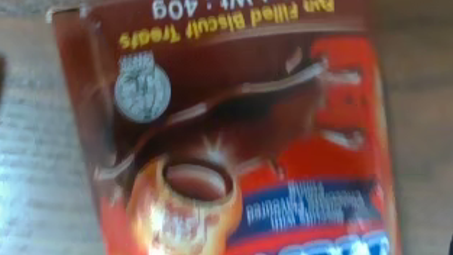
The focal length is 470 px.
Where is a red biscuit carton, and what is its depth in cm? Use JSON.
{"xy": [223, 74], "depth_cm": 9.7}
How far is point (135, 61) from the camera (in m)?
0.096
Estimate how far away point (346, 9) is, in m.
0.099
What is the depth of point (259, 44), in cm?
9.7
